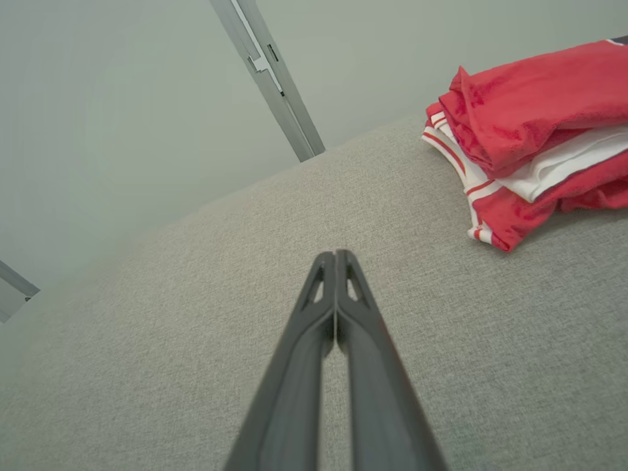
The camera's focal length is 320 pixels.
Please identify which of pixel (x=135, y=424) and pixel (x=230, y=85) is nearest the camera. pixel (x=135, y=424)
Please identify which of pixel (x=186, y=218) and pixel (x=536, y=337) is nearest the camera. pixel (x=536, y=337)
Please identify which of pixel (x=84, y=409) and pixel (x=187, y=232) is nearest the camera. pixel (x=84, y=409)
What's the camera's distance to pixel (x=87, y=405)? 28.4 cm
